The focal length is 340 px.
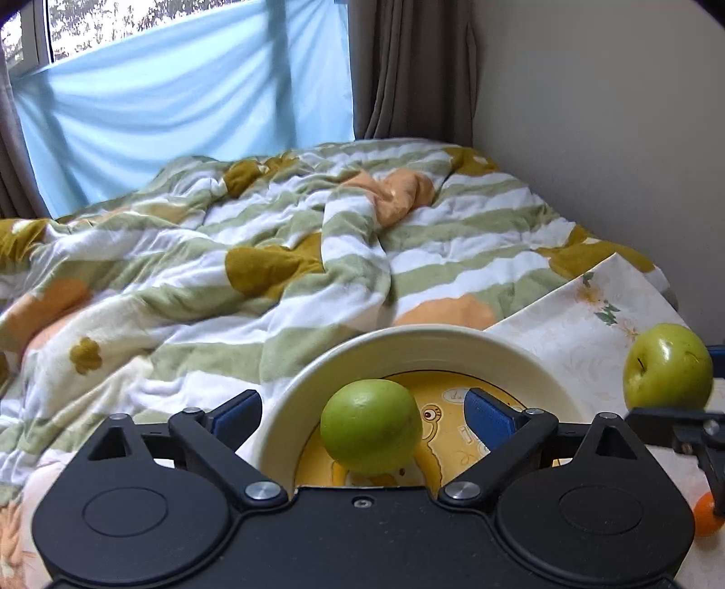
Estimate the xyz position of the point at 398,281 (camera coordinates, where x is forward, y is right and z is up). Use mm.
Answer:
(558, 57, 60)

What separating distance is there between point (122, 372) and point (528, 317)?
1.783 ft

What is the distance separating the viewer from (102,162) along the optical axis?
2.848ft

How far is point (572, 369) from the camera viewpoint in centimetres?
22.0

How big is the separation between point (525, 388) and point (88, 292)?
0.735 m

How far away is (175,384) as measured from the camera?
1.348 feet

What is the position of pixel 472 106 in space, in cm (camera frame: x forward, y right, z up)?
(100.2, 39.3, 76.2)

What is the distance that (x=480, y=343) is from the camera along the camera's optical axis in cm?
20.1

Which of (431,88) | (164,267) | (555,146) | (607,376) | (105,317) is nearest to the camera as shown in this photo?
(607,376)

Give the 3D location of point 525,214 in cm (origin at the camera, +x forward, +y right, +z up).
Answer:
(66.7, 36.2, 22.9)

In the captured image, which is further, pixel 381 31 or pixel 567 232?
pixel 381 31

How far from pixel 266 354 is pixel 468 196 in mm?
574

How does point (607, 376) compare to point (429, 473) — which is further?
point (607, 376)

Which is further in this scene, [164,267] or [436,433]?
[164,267]

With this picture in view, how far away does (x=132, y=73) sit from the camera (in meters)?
0.711

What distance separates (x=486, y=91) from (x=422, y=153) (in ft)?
1.264

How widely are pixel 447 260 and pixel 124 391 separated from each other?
1.921ft

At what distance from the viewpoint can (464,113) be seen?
40.63 inches

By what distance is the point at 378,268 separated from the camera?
52.7 centimetres

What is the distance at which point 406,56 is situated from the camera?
2.893 ft

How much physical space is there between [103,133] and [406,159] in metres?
1.075

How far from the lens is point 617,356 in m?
0.224

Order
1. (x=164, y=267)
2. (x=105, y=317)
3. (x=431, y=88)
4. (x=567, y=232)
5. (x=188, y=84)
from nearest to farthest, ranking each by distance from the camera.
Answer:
(x=105, y=317) < (x=164, y=267) < (x=567, y=232) < (x=188, y=84) < (x=431, y=88)
